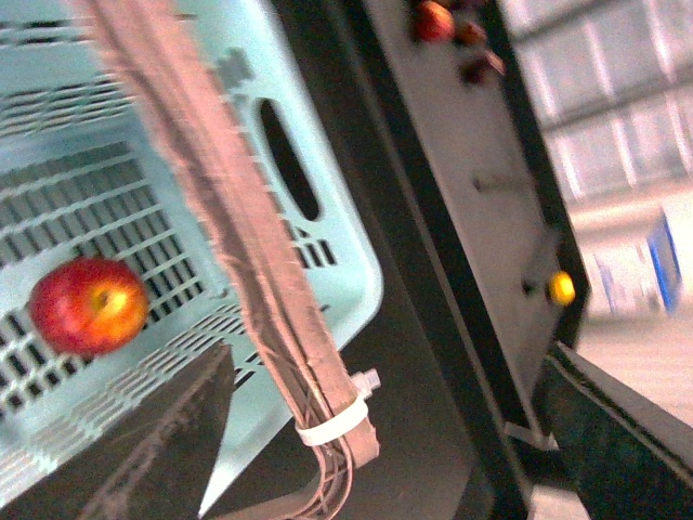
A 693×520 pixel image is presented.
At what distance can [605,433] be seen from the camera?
79 mm

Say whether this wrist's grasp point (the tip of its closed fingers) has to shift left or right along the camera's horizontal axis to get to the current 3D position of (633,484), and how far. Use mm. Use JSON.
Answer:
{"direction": "right", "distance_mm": 40}

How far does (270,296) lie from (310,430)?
0.184 feet

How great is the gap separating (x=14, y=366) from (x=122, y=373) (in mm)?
78

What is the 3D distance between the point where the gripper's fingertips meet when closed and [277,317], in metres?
0.06

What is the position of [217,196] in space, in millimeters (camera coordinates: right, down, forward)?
(-43, -23, 144)

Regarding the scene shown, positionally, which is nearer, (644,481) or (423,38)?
(644,481)

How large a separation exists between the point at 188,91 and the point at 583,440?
0.14 meters

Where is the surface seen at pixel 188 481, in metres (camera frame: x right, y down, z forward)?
(-0.029, 0.040, 0.079)

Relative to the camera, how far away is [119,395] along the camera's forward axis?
13.47 inches

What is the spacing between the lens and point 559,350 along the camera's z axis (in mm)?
97

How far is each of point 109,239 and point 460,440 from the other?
674 mm

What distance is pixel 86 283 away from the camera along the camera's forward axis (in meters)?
0.32

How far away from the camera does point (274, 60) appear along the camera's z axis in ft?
1.05

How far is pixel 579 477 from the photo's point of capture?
0.09m

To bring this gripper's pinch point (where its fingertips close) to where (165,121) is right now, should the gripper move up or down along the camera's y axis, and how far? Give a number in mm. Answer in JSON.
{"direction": "up", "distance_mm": 68}

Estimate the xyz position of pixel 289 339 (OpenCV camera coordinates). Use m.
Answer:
(-0.020, 0.027, 0.155)

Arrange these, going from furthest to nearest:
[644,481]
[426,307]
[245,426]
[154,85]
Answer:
[426,307], [245,426], [154,85], [644,481]

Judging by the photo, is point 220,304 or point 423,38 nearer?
point 220,304

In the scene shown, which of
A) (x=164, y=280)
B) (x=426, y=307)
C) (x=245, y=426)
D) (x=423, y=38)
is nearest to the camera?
(x=245, y=426)

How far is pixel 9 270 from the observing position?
328mm

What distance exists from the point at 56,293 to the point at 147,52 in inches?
9.84

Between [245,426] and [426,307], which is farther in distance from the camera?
[426,307]

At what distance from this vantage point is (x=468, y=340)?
2.406 ft

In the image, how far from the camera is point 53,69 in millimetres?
283

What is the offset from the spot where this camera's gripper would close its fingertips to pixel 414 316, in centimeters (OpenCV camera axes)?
(10.7, 6.7, 64.1)

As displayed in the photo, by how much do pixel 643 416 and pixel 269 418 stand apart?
0.741 feet
